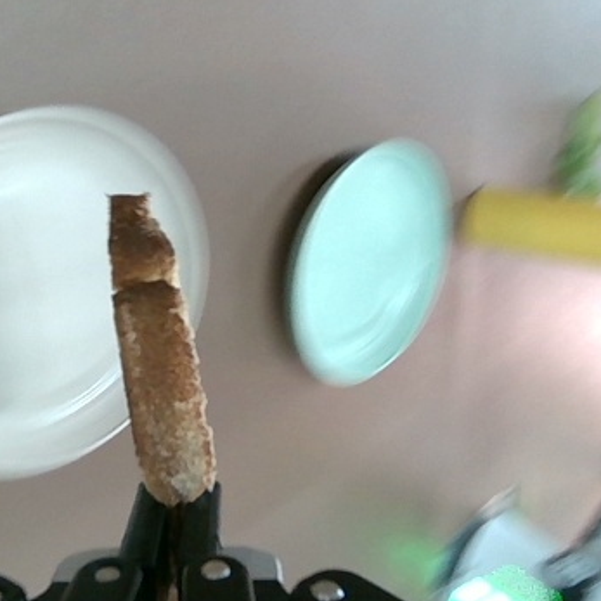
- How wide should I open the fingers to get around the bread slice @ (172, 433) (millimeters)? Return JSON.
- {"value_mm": 17}
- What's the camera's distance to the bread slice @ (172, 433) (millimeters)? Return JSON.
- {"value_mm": 147}
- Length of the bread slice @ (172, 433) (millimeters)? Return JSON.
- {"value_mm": 78}
